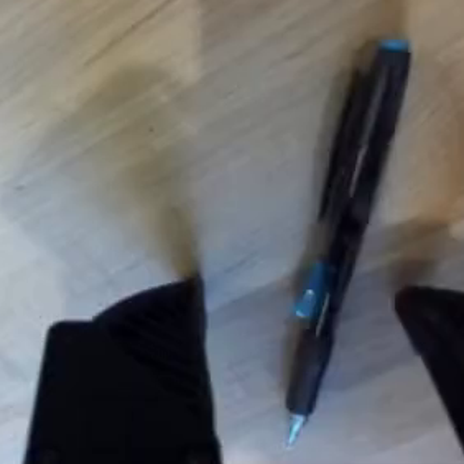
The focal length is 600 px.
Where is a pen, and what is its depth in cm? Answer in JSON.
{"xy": [366, 122], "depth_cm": 17.4}
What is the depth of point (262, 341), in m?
0.216
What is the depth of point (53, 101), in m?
0.180
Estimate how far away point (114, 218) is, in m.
0.196
